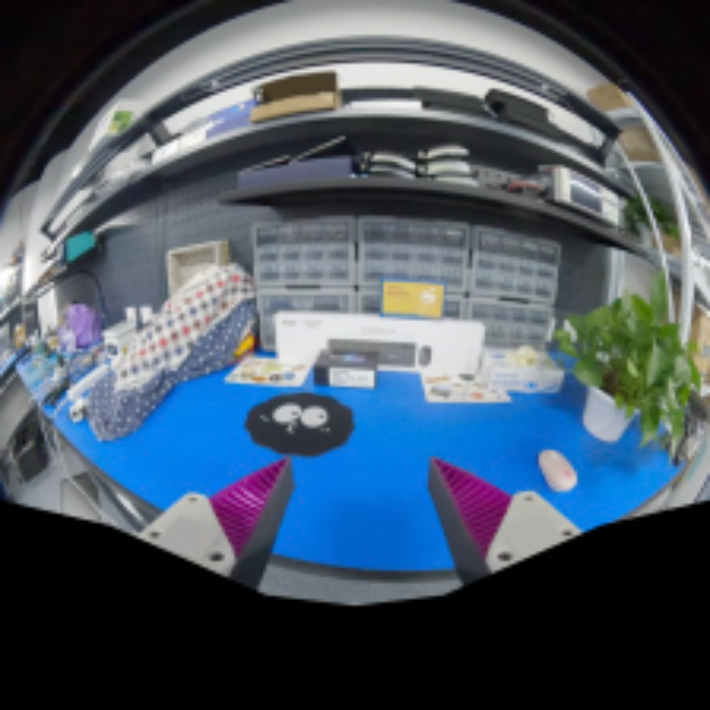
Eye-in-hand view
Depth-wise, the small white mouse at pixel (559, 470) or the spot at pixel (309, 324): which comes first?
The small white mouse at pixel (559, 470).
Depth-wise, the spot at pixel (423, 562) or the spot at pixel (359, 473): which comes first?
The spot at pixel (423, 562).
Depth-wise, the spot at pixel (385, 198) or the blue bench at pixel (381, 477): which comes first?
The blue bench at pixel (381, 477).
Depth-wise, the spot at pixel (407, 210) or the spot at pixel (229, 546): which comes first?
The spot at pixel (229, 546).
